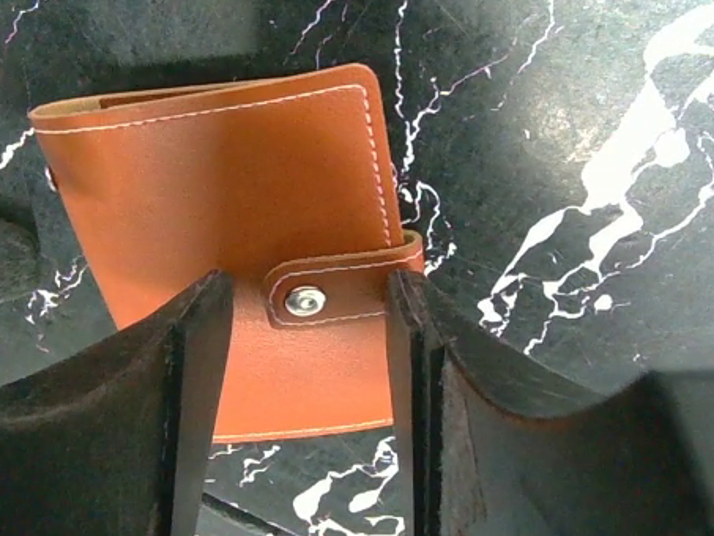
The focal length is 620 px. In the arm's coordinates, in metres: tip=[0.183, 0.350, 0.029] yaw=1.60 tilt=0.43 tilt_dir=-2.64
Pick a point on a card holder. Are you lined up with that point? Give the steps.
Card holder: at (254, 180)
Spot straight below the gripper: (307, 280)
Gap right in the image ≈ -0.011 m
Gap up in the image ≈ 0.027 m
Image right, in the arm's axes = (cos(yaw), sin(yaw)) = (cos(1.60), sin(1.60)) = (-0.029, 1.000)
Image up, in the arm's axes = (-sin(yaw), cos(yaw)) = (-1.000, -0.029)
Move = gap right · image right + gap up · image up = -0.011 · (-0.029, 1.000) + 0.027 · (-1.000, -0.029) = (-0.027, -0.012) m
Goal = tip + move = (0.183, 0.350) + (-0.027, -0.012) = (0.156, 0.338) m
Length of the move = √((-0.027)² + (-0.012)²) = 0.030 m
Lined up (within 0.02 m)? 0.030 ≥ 0.02, so no
